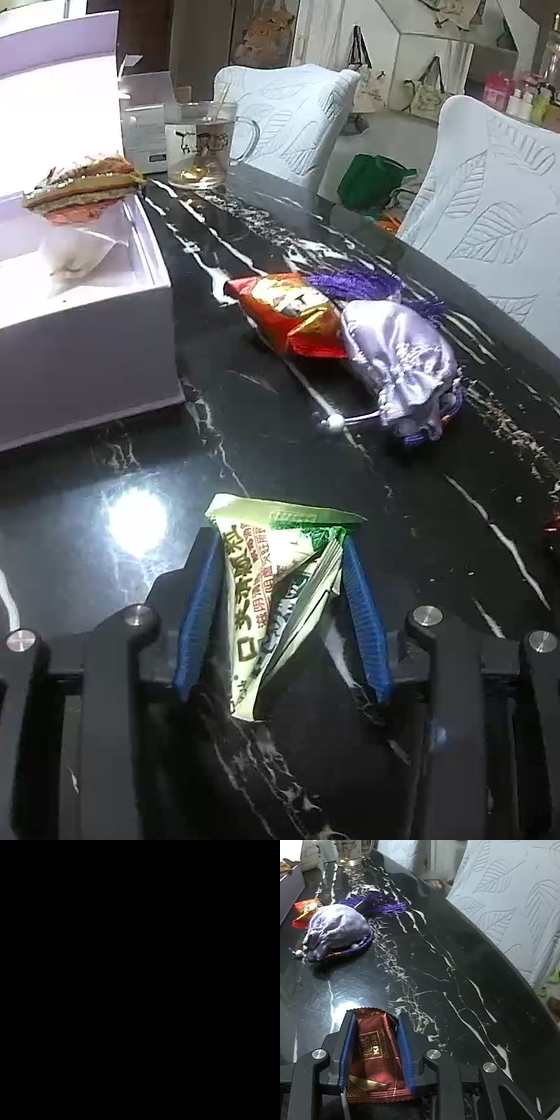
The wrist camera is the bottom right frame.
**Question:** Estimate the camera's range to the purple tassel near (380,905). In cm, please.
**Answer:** 24.5 cm

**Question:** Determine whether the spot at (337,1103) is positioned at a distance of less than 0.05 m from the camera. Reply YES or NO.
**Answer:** NO

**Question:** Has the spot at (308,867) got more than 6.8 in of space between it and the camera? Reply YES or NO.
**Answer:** YES

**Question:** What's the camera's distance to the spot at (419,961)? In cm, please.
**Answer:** 17.9 cm

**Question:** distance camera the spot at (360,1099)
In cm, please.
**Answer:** 8.8 cm

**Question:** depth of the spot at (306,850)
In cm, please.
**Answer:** 36.0 cm

